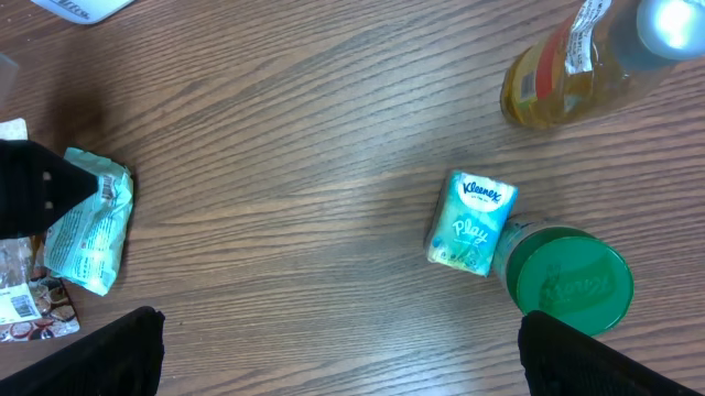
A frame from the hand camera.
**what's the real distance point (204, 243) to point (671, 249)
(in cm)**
Around 39.5 centimetres.

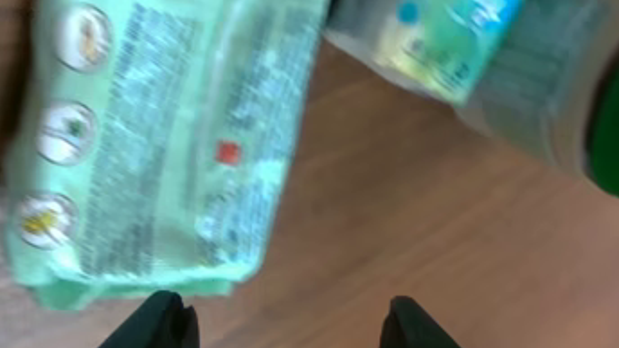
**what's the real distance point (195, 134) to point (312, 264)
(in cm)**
Around 10.0 centimetres.

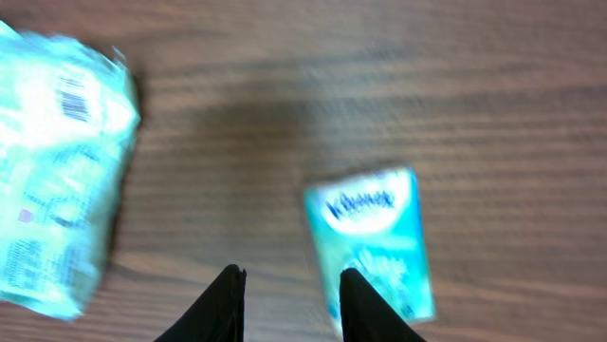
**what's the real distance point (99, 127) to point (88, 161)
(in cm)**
Around 1.6 centimetres.

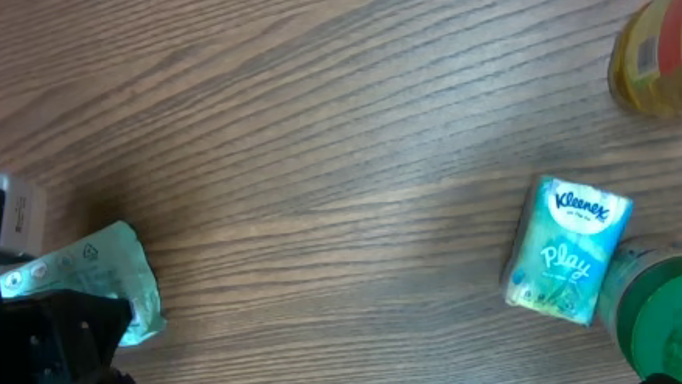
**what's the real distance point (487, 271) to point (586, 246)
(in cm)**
Around 6.4 centimetres.

